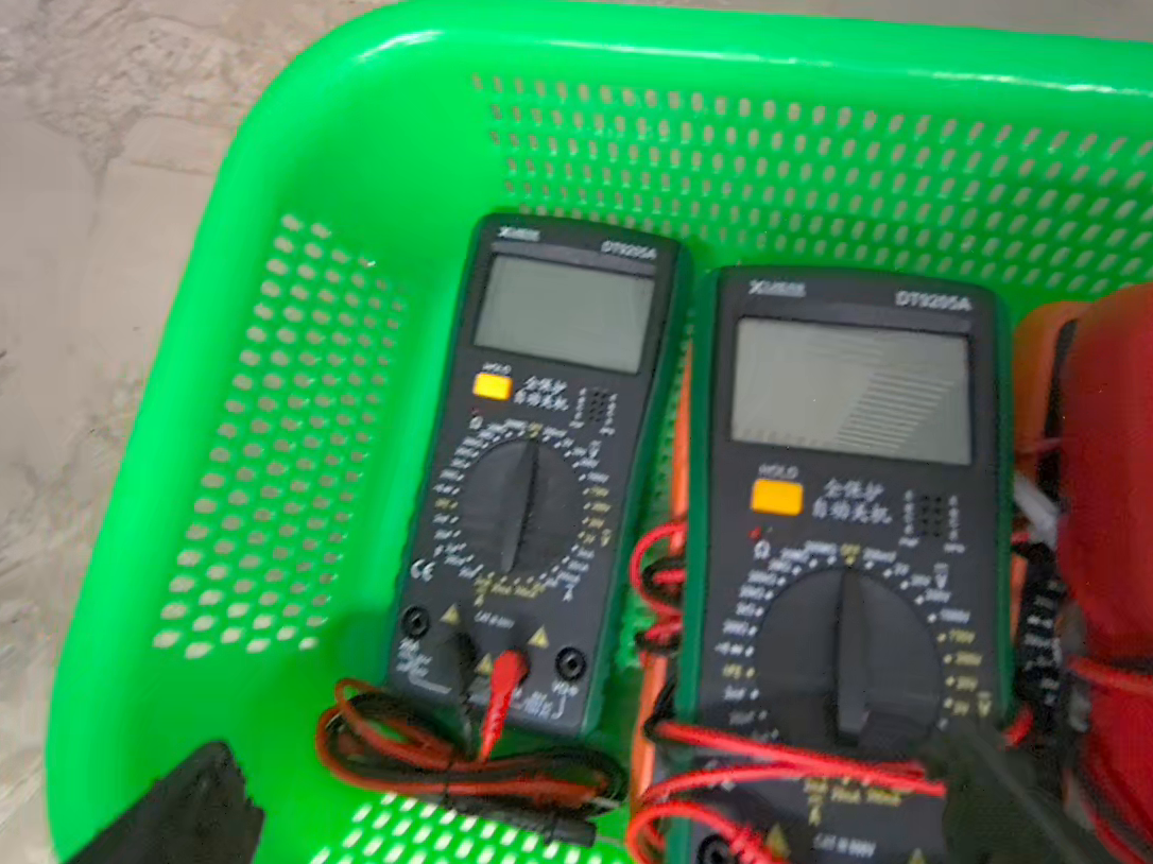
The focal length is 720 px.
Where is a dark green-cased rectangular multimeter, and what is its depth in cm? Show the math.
Location: (549, 428)
Edge pixels: (432, 449), (642, 493)
Size in the image = √((642 − 432)² + (493 − 449)²) = 215 px
Actual size ≈ 7.7 cm
Distance from the camera = focal length × actual size / size in the image = 720 × 7.7 / 215 = 25.8 cm
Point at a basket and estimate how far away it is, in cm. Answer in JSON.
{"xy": [1044, 167], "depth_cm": 21.1}
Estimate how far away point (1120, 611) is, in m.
0.160
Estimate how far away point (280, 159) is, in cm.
22.5
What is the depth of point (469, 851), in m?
0.224
